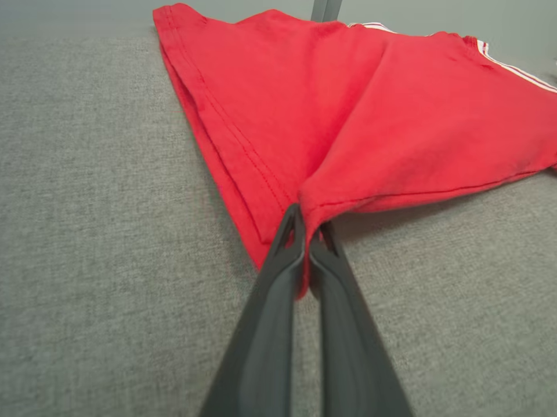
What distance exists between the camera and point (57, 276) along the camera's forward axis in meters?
0.116

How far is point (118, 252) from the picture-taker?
12.6 centimetres

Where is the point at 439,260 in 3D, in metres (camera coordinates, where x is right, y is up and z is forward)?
(0.087, -0.028, 0.148)

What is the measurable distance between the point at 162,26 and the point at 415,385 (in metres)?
0.305

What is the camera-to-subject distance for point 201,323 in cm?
11.6

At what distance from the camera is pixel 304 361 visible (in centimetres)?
11.4

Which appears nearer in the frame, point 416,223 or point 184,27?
point 416,223

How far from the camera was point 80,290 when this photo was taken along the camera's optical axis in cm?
11.5

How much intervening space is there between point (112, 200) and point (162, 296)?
5.5 cm

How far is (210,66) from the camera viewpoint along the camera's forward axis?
20.9 centimetres

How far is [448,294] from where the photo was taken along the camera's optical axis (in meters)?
0.139

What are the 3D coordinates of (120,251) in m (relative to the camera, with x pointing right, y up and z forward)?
(-0.069, -0.019, 0.126)

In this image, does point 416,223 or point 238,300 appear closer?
point 238,300

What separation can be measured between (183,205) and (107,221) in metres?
0.033

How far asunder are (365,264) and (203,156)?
104mm

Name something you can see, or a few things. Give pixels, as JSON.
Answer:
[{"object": "red cloth", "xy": [379, 121]}]

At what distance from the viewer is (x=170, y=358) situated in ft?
0.354

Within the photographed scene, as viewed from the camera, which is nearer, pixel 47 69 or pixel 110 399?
pixel 110 399
